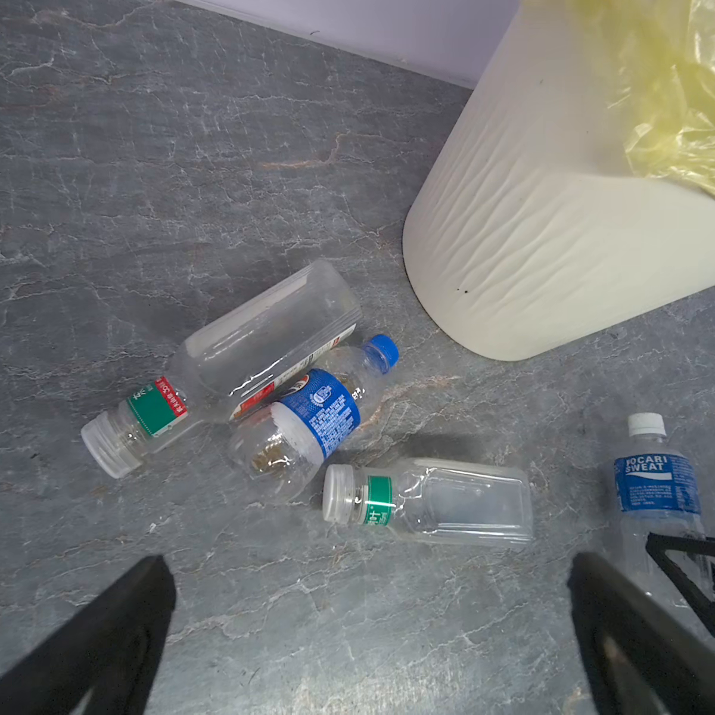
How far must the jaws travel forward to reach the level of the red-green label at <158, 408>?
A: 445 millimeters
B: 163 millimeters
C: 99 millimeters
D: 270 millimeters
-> B: 163 millimeters
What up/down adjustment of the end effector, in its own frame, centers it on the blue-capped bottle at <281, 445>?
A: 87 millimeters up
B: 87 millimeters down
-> B: 87 millimeters down
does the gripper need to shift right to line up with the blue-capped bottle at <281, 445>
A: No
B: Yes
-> A: No
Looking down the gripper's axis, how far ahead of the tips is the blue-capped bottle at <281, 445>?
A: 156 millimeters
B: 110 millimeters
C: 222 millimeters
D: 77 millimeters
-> A: 156 millimeters
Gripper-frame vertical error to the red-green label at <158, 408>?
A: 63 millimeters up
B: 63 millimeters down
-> B: 63 millimeters down
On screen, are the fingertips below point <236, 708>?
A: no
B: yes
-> A: no
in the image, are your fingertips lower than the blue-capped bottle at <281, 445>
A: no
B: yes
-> B: yes
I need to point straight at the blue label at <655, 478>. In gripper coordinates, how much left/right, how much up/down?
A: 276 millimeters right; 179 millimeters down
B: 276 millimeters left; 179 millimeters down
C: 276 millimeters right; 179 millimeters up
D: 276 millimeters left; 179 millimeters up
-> A: 276 millimeters right; 179 millimeters down
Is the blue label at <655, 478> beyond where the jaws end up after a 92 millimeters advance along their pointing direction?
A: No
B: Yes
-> B: Yes
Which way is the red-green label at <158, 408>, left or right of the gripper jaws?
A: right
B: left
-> B: left
